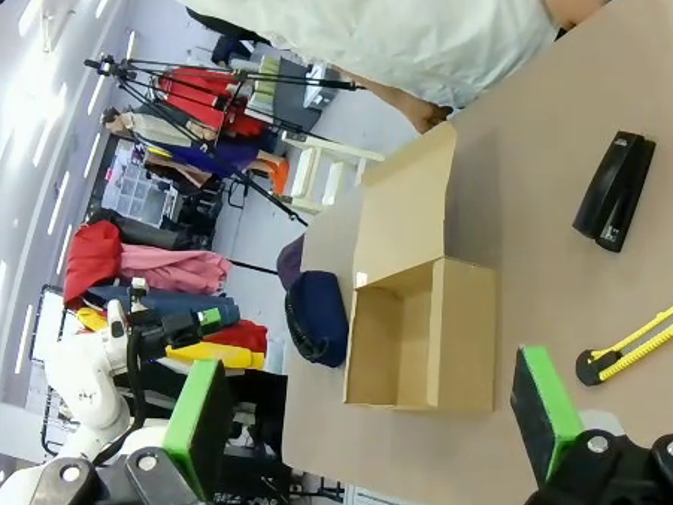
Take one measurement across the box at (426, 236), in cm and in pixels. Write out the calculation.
Physical size ~ 40.3 cm
Edge pixels: (417, 410), (433, 130)
Size in the image = sqrt((433 - 417)**2 + (410 - 130)**2) = 280 px
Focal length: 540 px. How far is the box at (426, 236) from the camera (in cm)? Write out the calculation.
Distance = focal length * physical size / size in the image = 540 * 40.3 / 280 = 77.7 cm
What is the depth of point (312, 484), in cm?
287.2
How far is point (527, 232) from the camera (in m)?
0.644
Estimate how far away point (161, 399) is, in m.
1.944
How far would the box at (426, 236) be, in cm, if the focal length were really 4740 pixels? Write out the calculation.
Distance = focal length * physical size / size in the image = 4740 * 40.3 / 280 = 682.2 cm
